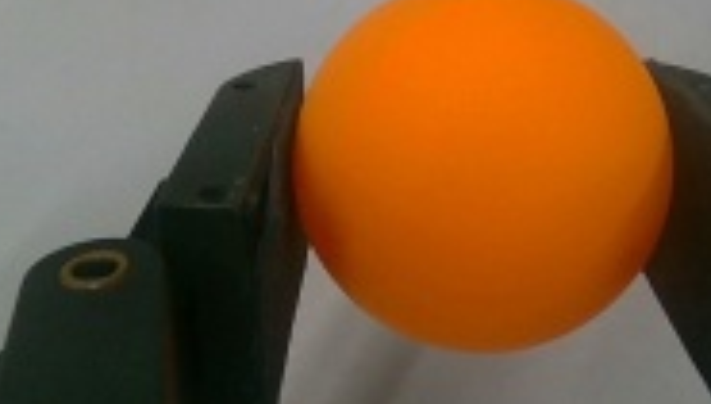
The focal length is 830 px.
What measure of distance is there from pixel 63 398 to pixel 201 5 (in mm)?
122

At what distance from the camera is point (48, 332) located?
0.216ft

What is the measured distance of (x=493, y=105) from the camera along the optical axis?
81 millimetres

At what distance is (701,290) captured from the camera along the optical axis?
87mm

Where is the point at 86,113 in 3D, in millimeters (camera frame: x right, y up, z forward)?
(-50, 17, 157)

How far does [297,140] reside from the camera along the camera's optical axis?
95 millimetres

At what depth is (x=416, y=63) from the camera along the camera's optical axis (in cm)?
8.3

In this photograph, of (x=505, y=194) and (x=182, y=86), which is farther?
(x=182, y=86)

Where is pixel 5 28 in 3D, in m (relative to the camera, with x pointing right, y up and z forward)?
(-0.070, 0.035, 0.165)

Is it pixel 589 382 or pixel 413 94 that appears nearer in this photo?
pixel 413 94

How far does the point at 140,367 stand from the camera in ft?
0.204

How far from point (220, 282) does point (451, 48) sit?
32 mm

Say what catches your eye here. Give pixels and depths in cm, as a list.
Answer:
- ball (486, 163): 8.1 cm

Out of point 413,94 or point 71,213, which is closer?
point 413,94

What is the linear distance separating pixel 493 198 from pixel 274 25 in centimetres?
9.7

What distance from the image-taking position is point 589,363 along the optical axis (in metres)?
0.138

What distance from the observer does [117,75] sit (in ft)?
0.527
